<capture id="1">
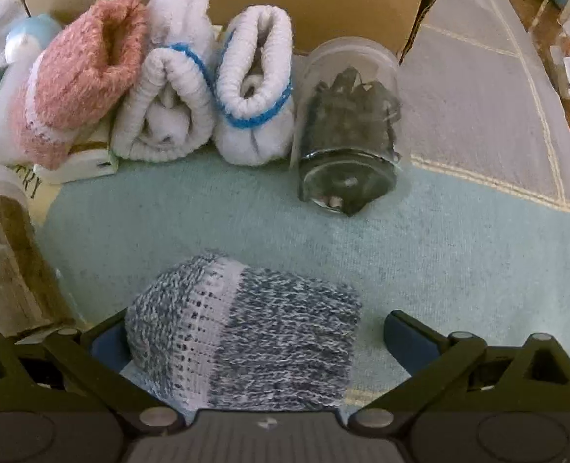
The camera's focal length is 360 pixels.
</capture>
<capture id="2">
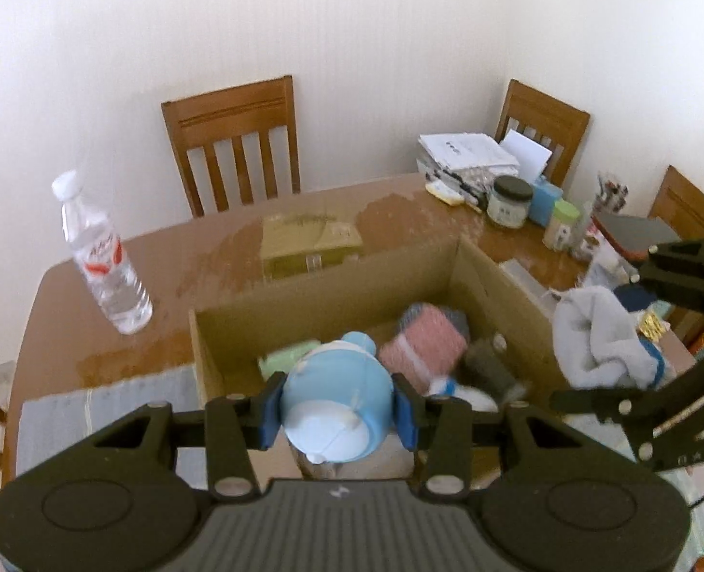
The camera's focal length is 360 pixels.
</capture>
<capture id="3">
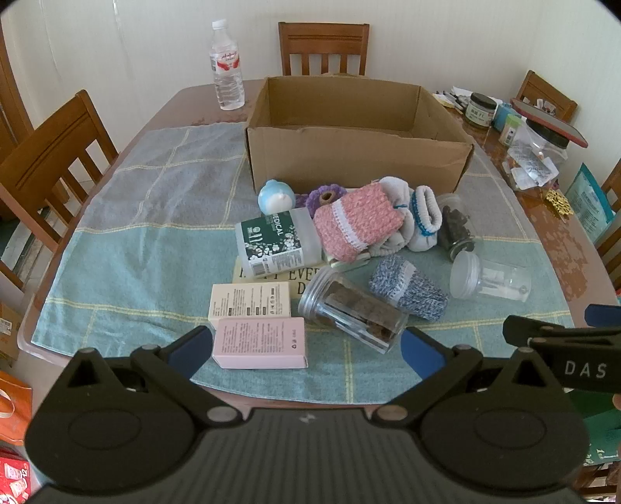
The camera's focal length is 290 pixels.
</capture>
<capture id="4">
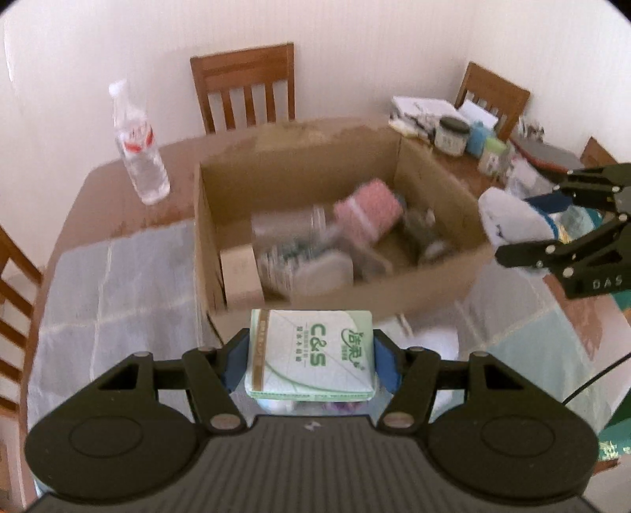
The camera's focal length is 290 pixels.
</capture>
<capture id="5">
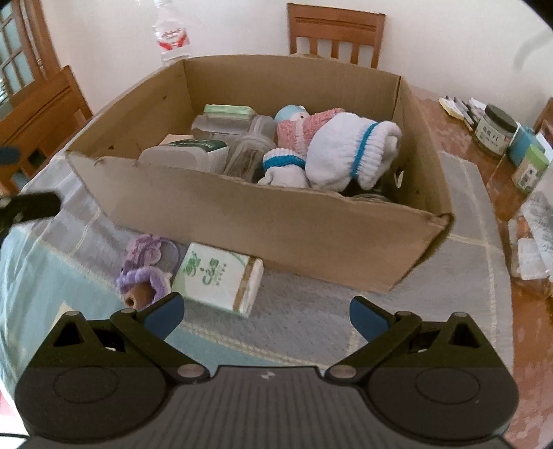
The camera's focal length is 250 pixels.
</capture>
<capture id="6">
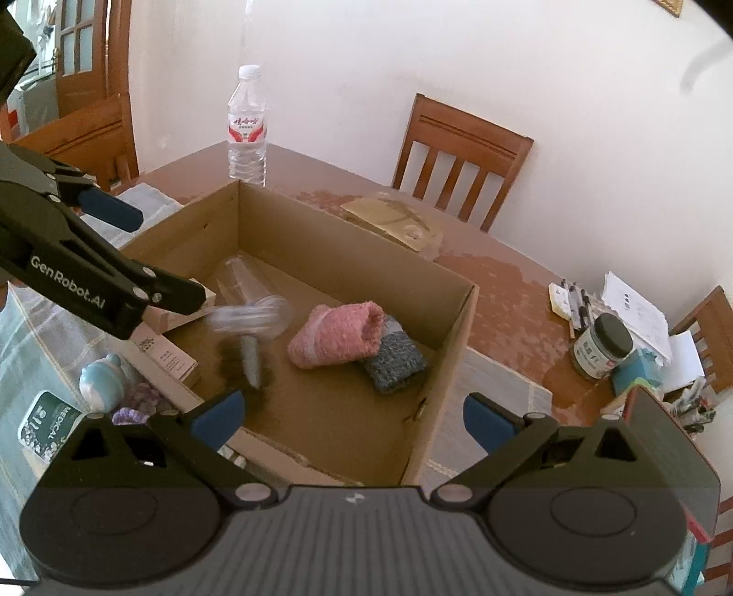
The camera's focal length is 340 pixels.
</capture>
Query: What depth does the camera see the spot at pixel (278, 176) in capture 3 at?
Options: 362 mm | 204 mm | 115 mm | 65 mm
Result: 362 mm
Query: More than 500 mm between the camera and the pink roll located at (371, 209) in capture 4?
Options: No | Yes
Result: No
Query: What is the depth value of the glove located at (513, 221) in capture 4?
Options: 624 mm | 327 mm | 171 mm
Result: 171 mm
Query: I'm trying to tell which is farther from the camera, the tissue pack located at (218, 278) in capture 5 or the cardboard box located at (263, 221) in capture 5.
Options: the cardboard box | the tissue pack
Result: the tissue pack
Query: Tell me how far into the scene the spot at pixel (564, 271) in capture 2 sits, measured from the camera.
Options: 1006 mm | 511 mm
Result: 511 mm
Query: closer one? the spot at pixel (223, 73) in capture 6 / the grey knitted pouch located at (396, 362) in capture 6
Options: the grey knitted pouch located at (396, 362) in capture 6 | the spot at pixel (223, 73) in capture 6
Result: the grey knitted pouch located at (396, 362) in capture 6
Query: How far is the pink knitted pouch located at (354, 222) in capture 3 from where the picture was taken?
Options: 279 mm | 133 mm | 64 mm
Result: 279 mm
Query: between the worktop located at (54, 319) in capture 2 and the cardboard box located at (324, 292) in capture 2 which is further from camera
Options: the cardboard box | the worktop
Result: the worktop
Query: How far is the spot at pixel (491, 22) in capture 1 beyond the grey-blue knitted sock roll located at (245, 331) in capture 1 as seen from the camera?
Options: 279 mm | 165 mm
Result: 165 mm
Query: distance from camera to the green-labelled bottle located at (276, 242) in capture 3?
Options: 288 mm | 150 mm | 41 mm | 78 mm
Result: 288 mm
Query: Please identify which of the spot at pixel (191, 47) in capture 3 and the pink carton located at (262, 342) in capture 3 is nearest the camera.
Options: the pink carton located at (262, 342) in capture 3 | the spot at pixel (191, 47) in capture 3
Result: the pink carton located at (262, 342) in capture 3
